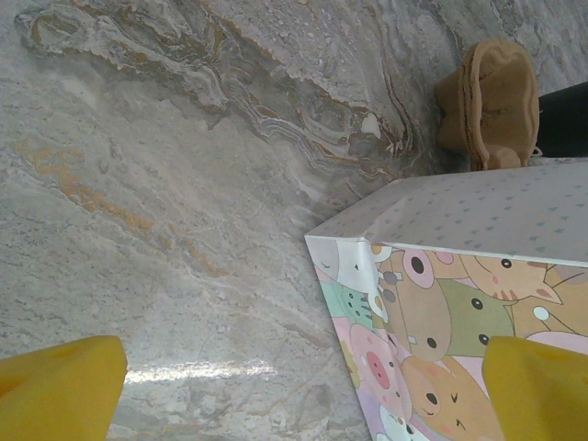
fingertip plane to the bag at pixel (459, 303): 63 mm
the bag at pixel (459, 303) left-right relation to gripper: right
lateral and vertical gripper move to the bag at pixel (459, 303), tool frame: 71 mm to the right, 32 mm down
